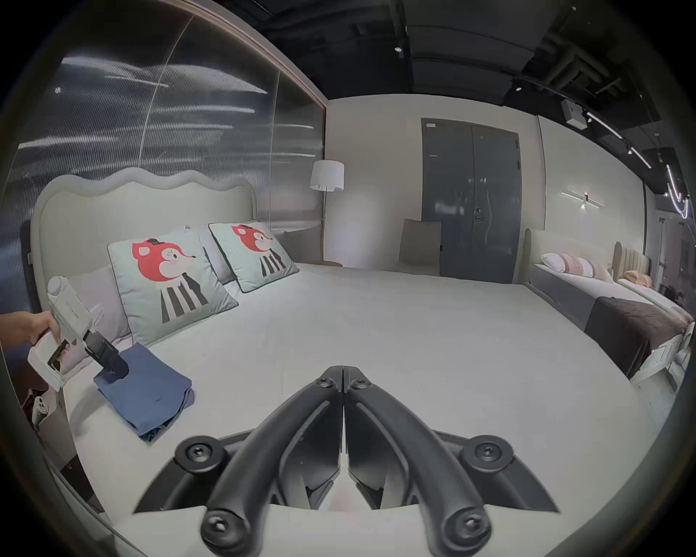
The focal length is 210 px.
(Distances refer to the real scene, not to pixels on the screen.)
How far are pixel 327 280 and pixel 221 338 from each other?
0.626 m

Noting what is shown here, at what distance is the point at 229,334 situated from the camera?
528mm

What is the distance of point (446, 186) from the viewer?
7.627ft

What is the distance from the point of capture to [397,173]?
244.6 centimetres

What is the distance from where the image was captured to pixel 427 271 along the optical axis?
163.7cm

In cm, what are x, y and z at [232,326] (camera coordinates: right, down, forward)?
(-36.0, 14.7, 56.7)

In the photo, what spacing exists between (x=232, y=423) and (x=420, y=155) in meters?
3.008

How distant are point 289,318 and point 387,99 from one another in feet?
10.369

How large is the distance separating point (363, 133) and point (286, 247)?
6.365 ft

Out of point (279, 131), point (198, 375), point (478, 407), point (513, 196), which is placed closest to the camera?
point (478, 407)

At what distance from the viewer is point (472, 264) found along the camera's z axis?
2.488 m

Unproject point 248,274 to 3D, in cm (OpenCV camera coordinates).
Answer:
(-45.9, -2.5, 88.3)

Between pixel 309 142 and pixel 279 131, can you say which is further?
pixel 309 142

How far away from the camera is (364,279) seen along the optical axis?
3.578 feet

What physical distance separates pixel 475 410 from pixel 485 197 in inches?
111.13

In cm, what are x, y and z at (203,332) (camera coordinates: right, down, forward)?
(-43.9, 16.1, 51.3)

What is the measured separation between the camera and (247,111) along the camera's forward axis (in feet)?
3.929

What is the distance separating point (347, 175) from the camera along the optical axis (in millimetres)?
2616

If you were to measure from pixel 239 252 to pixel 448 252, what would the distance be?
2509 millimetres

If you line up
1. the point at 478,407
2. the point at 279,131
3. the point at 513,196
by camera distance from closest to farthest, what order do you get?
the point at 478,407 < the point at 279,131 < the point at 513,196

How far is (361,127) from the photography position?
7.816ft

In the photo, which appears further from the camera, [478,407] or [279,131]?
[279,131]

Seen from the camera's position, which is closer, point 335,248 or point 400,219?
point 400,219
